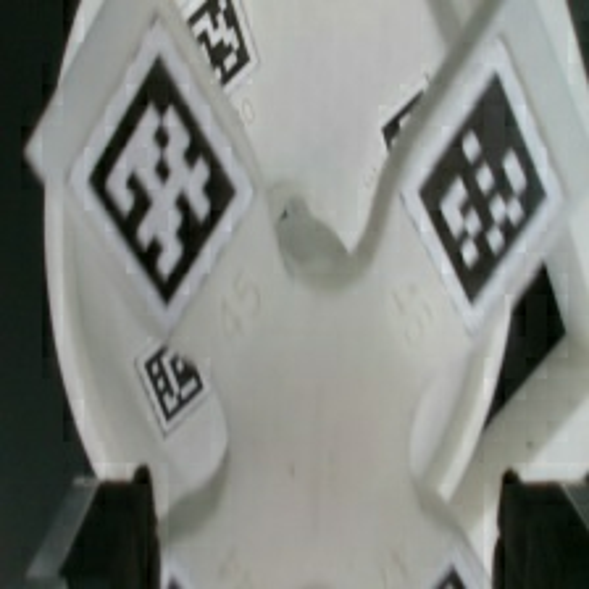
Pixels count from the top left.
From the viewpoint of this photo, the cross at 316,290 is 3 inches away.
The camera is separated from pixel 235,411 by 3 inches.
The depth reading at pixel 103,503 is 3 inches.
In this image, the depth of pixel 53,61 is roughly 7 inches.
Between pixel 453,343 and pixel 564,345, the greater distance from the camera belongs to pixel 564,345.
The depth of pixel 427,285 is 3 inches.
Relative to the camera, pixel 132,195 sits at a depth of 3 inches.
